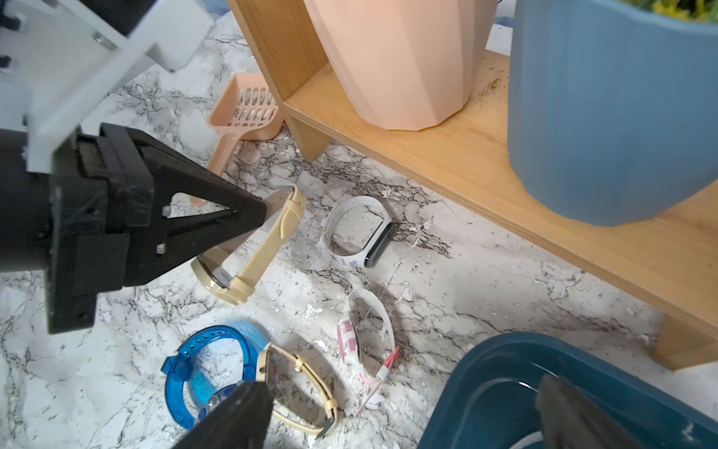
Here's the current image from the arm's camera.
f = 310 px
nearer item, the spot at (x=521, y=95) vs the spot at (x=47, y=38):
The spot at (x=47, y=38).
true distance the spot at (x=566, y=107) to the spot at (x=482, y=142):
10.3 cm.
camera range to the spot at (x=482, y=142):
22.5 cm.
the spot at (x=657, y=35) or the spot at (x=566, y=107) farther away:
The spot at (x=566, y=107).
3D distance between the spot at (x=657, y=35) and the spot at (x=47, y=38):
20.1 cm.
